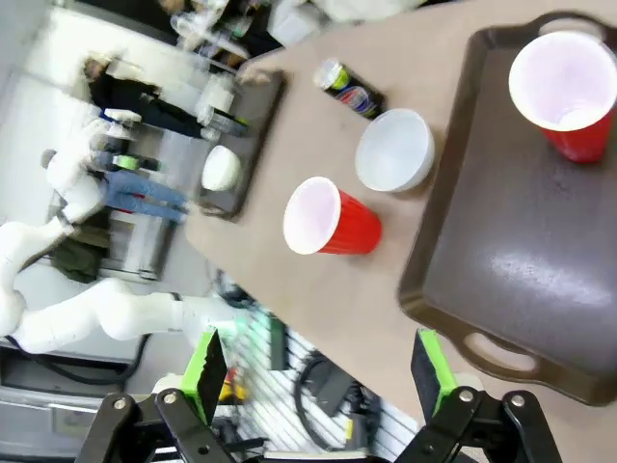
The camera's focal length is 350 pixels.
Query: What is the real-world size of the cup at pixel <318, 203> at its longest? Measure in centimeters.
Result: Roughly 12.4 cm.
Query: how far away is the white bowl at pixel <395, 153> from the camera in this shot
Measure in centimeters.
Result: Close to 48.2 cm.
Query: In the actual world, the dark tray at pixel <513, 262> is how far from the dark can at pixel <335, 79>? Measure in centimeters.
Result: Roughly 32.3 cm in a straight line.
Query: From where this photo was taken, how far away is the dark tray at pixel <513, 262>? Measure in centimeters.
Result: Approximately 32.7 cm.
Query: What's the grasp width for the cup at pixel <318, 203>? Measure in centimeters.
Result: Maybe 8.8 cm.
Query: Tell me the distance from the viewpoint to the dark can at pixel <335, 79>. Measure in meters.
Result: It's 0.442 m away.
